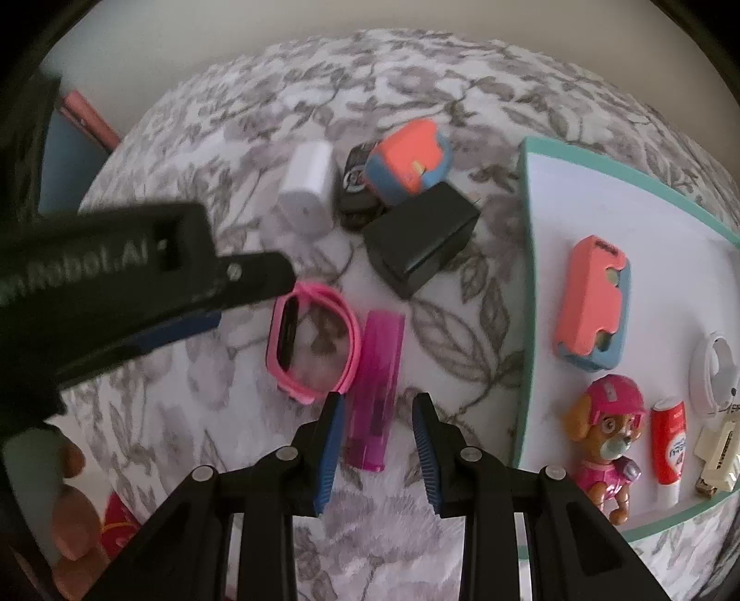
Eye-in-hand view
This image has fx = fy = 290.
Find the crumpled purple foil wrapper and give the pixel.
I don't see any crumpled purple foil wrapper in this image.
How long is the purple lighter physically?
80 millimeters
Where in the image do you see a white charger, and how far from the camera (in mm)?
<305, 180>, 134 millimeters
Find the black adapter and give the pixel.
<421, 236>
